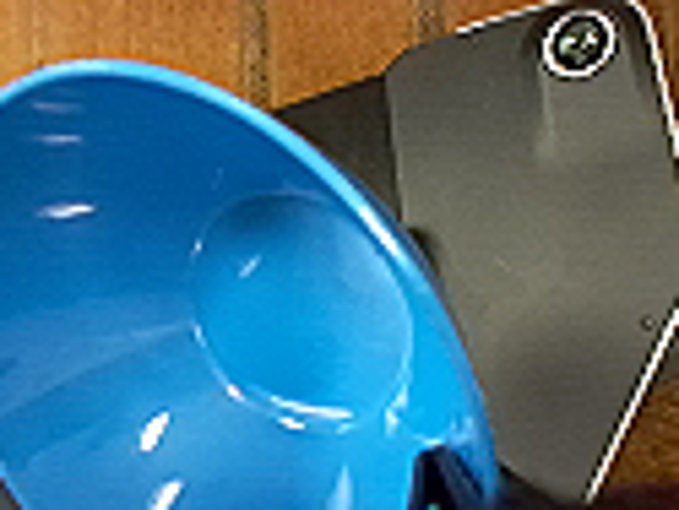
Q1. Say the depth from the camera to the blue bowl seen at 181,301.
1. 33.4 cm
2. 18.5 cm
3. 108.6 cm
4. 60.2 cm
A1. 2. 18.5 cm

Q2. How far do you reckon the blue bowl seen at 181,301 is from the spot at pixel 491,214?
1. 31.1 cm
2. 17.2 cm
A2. 1. 31.1 cm

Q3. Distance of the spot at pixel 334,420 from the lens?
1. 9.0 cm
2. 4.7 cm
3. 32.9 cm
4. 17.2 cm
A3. 4. 17.2 cm

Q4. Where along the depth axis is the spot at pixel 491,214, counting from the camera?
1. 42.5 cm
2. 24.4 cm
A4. 1. 42.5 cm

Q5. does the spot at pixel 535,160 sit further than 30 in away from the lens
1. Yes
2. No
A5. 2. No

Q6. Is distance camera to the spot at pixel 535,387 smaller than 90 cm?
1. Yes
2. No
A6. 1. Yes

